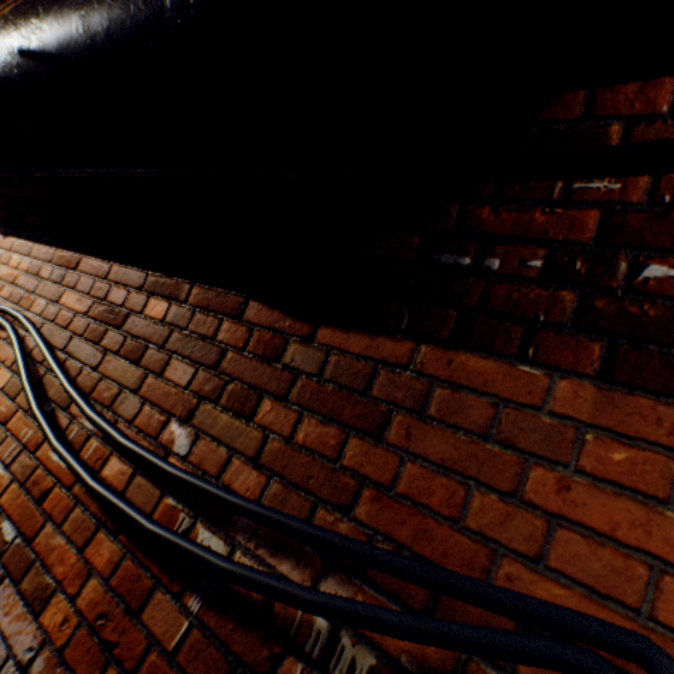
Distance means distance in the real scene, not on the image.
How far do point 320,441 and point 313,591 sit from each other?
1.15 ft

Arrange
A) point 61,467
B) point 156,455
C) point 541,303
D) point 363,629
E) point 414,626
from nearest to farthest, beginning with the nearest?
point 414,626 < point 363,629 < point 541,303 < point 156,455 < point 61,467

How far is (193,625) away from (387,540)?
515mm

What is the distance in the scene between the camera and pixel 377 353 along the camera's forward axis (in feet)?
3.95

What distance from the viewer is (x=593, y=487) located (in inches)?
34.9

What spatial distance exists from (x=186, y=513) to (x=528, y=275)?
108 centimetres

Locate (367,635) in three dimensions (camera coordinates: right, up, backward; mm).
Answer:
(57, -595, -931)

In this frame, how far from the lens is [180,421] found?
1.44 meters

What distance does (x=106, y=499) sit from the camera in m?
1.27

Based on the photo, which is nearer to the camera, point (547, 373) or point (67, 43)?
point (547, 373)

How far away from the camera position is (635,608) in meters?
0.79

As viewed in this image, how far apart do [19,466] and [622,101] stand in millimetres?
2161

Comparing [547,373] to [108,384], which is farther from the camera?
[108,384]

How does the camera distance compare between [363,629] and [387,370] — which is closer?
[363,629]

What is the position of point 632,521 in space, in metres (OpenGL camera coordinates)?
(0.52, -0.32, -0.84)

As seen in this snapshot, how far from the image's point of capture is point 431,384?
1.11 meters

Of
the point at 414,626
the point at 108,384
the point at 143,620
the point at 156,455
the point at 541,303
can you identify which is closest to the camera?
the point at 414,626

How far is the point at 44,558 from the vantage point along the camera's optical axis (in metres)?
1.36

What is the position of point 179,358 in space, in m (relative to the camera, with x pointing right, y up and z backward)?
(-0.56, -0.08, -1.58)

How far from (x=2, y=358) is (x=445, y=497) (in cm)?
223

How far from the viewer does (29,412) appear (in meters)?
1.82

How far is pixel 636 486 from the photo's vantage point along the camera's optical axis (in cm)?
86

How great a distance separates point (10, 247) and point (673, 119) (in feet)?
10.9
